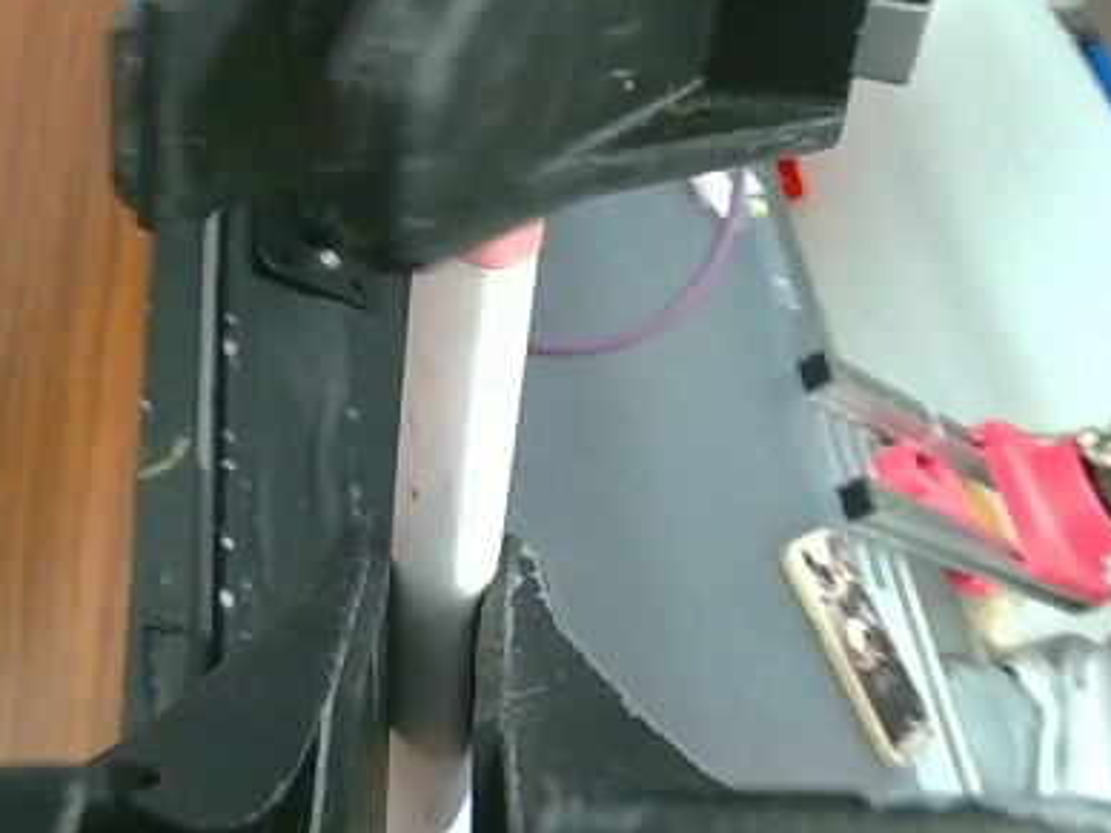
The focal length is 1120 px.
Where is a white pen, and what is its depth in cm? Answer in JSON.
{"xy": [471, 304], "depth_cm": 10.8}
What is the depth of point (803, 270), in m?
1.006
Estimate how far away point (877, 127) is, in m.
2.853
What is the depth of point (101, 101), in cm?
50.2
